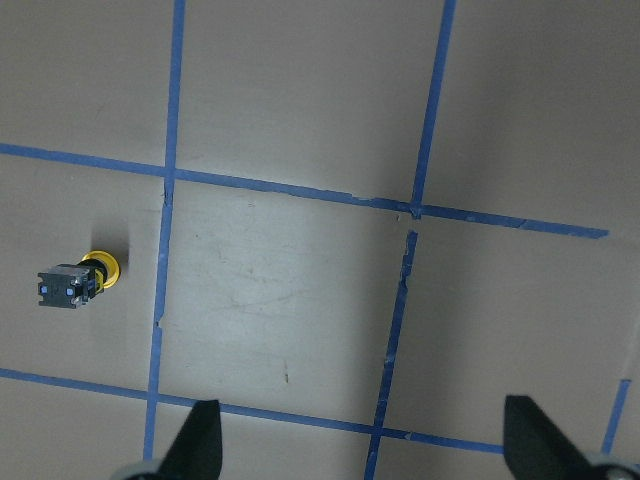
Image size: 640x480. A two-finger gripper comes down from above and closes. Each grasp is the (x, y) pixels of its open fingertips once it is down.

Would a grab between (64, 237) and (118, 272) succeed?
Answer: No

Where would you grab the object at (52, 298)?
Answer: [[68, 252], [95, 306]]

